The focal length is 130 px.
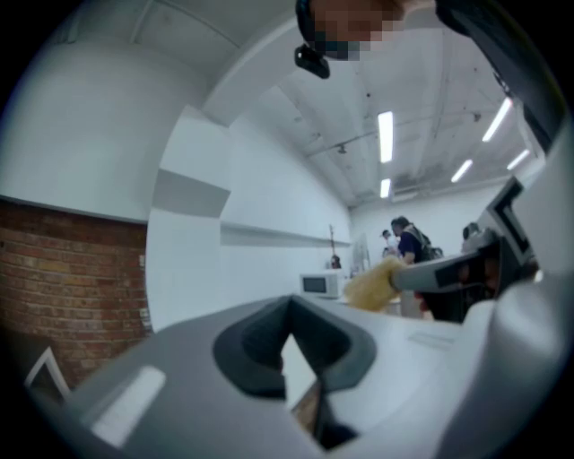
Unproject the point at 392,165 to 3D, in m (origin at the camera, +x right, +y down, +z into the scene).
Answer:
(2.962, -1.816, 3.041)

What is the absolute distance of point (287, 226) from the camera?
4.798 ft

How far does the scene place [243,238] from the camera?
1133 millimetres

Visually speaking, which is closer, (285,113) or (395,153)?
(285,113)

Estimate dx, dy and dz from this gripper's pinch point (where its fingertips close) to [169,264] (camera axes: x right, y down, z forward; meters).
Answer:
(-0.582, 0.114, 0.414)

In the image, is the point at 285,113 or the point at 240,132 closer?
the point at 240,132

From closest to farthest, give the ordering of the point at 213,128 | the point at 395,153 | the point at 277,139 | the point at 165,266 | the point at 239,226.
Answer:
the point at 165,266 < the point at 213,128 < the point at 239,226 < the point at 277,139 < the point at 395,153

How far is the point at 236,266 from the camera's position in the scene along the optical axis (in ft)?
3.352

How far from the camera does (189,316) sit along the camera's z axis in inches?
20.99

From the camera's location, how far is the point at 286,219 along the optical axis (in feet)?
4.828

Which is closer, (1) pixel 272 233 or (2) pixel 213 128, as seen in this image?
(2) pixel 213 128

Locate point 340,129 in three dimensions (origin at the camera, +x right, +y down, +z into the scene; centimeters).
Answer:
(97.1, -183.9, 205.4)

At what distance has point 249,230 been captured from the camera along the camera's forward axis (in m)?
1.208

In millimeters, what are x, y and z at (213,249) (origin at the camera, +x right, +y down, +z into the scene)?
(-432, 119, 735)

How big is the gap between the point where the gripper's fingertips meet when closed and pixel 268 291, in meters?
1.279

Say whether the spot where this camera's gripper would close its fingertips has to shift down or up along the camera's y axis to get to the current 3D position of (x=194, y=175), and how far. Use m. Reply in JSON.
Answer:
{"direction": "up", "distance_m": 0.320}

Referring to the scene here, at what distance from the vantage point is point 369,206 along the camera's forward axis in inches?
194.24

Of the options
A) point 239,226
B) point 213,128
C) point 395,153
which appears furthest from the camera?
point 395,153

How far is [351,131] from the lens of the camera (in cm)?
208.1

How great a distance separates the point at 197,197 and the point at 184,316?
0.623 m

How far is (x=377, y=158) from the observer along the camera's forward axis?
9.223 feet

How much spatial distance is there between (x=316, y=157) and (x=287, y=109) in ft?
3.913

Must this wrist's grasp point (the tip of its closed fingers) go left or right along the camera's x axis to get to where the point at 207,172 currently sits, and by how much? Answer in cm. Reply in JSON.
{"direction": "left", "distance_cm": 42.9}

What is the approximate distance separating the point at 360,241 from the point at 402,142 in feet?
10.788

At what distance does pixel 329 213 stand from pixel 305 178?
3.620 ft

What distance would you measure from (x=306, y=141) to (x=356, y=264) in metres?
4.166

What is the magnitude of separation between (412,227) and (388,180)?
2.686 meters
